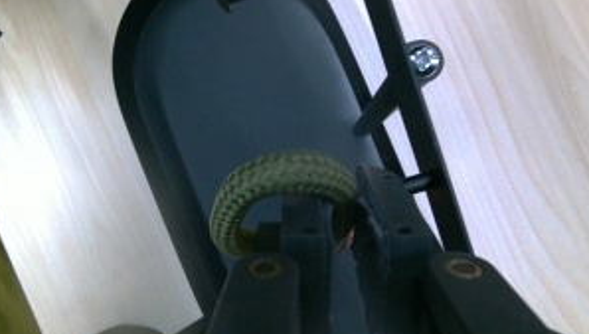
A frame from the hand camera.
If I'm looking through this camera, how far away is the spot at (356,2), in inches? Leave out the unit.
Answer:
11.8
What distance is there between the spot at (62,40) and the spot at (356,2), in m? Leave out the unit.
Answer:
0.214
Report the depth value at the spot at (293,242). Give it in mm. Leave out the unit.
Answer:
75
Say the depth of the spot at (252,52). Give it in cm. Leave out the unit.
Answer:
30.4
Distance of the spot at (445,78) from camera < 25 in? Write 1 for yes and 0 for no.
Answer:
1
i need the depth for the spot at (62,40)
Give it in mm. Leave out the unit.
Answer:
314
